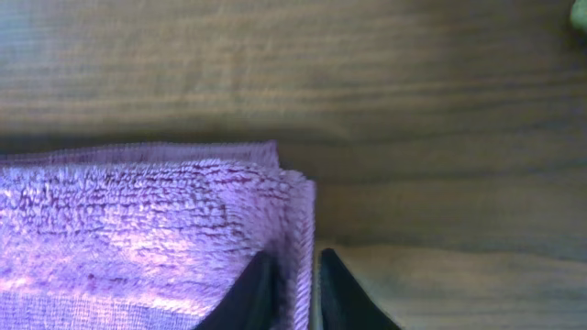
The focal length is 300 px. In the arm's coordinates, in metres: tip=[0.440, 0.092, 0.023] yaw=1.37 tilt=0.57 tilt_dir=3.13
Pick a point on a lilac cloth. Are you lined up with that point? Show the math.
Lilac cloth: pixel (139, 223)
Spot straight below the gripper: (290, 271)
Offset right in the picture ~ -0.064 m
Offset up in the picture ~ 0.014 m
Picture right, in the arm's axes = (cos(yaw), sin(yaw)) = (cos(1.37), sin(1.37)) = (0.199, 0.980)
Picture up, in the arm's axes = (-sin(yaw), cos(yaw)) = (-0.980, 0.199)
Move = offset right * picture right + offset up * picture up = -0.064 * (0.199, 0.980) + 0.014 * (-0.980, 0.199) = (-0.026, -0.060) m
New position = tip + move = (0.440, 0.092) + (-0.026, -0.060) = (0.414, 0.032) m
Length of the move = sqrt((-0.026)**2 + (-0.060)**2) = 0.065 m
Lined up (within 0.02 m)? 0.065 >= 0.02, so no
